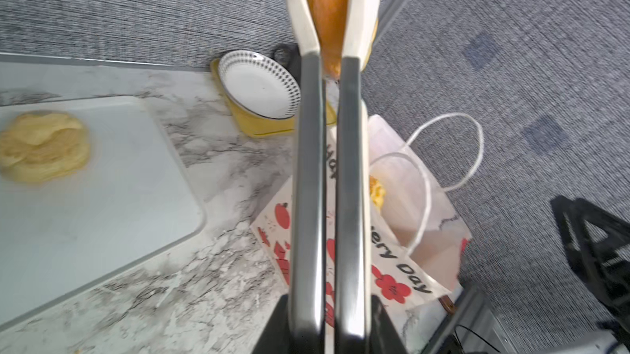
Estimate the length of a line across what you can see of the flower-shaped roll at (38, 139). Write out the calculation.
Actual span ≈ 8.9 cm
Edge pixels: (37, 113), (42, 183)
Span in pixels = √((42 - 37)² + (183 - 113)²) = 70 px
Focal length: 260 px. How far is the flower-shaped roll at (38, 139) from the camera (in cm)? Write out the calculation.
Depth = focal length · actual span / span in pixels = 260 · 8.9 / 70 = 33.1 cm
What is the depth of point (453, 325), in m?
0.582
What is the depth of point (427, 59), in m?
0.720
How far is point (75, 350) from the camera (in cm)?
28.7
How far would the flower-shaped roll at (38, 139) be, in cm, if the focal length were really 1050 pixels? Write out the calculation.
Depth = focal length · actual span / span in pixels = 1050 · 8.9 / 70 = 133.5 cm
